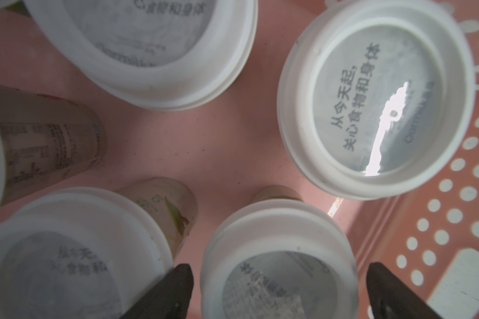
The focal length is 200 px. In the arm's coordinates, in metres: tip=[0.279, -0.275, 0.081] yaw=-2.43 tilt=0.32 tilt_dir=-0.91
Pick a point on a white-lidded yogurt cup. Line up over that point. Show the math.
White-lidded yogurt cup: at (154, 30)
Going straight down, the gripper lands at: (267, 265)
Error right in the image: about -0.040 m
Error up in the image: about 0.094 m
Image right, in the arm's axes = (cos(yaw), sin(yaw)) = (cos(-2.43), sin(-2.43)) = (-0.757, -0.653)
Image up, in the arm's axes = (-sin(yaw), cos(yaw)) = (0.653, -0.757)
Move = error right * image right + error up * image up = -0.040 * (-0.757, -0.653) + 0.094 * (0.653, -0.757) = (0.092, -0.045) m
Target = tip + move = (0.279, -0.275) + (0.092, -0.045) = (0.371, -0.320) m
Length of the move = sqrt(0.092^2 + (-0.045)^2) = 0.102 m
Lined up before moving (within 0.02 m)? 0.102 >= 0.02, so no
